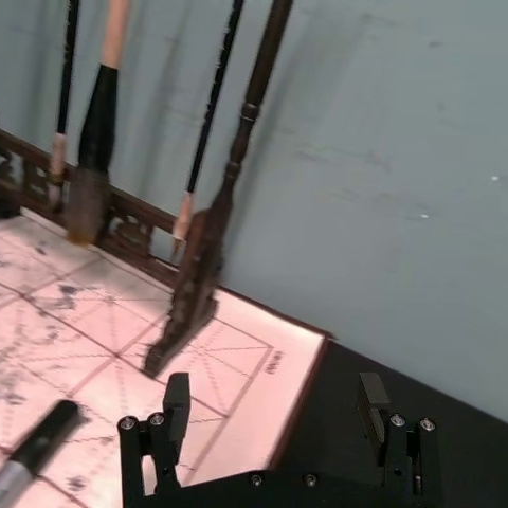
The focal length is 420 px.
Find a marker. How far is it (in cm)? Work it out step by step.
Pixel: (30, 456)
Opposite edges: (14, 450), (40, 472)
Apparent size = sqrt((40 - 14)^2 + (472 - 450)^2) = 34 px
Real size ≈ 1.9 cm
Depth = focal length * real size / apparent size = 420 * 1.9 / 34 = 23.5 cm
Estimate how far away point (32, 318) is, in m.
0.322
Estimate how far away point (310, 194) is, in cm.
39.8
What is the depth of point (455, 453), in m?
0.348
